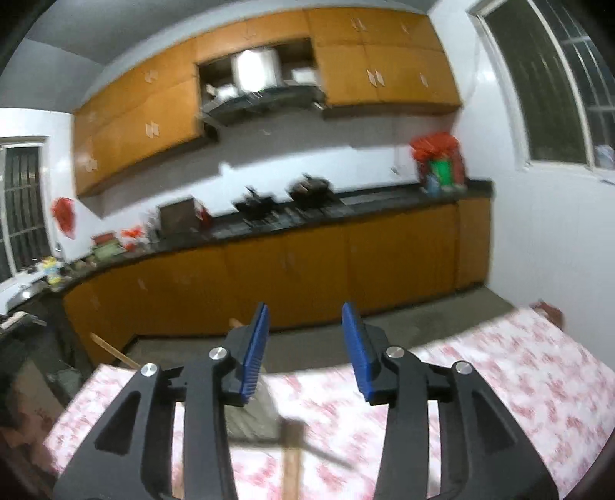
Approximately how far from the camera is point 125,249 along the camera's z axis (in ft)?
5.871

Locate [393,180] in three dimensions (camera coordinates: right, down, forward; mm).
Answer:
(747, -601, 1874)

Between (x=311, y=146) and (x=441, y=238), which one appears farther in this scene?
(x=311, y=146)

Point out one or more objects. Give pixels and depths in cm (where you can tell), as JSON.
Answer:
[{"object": "flat wooden handle", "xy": [291, 461]}, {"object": "holder", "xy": [249, 415], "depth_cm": 25.6}]

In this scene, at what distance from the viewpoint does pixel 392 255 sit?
1.457 m

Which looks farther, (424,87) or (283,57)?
(283,57)

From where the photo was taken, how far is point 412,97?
1.345 meters

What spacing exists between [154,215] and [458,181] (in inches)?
106.45

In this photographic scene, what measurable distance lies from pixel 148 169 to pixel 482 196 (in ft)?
9.364

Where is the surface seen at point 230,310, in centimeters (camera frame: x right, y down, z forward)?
(-52.4, 41.8, 155.7)

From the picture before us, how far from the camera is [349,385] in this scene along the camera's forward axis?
38.5 cm

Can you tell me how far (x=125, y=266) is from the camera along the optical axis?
4.819 feet

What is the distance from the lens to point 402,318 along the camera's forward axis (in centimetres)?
150.5

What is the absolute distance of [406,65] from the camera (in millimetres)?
1262

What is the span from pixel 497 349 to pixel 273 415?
46.2cm

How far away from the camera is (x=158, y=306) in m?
1.556

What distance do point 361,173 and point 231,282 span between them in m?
1.331
